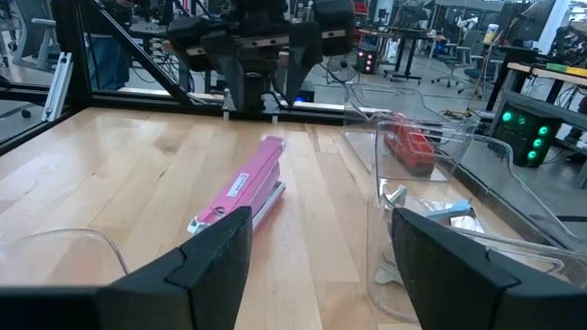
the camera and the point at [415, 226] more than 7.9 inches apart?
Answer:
No
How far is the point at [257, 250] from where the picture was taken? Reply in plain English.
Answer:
Looks like 13.4 inches.
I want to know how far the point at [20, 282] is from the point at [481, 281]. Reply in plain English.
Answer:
Roughly 13.6 inches.
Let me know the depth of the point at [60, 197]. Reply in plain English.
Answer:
Looks like 15.2 inches.
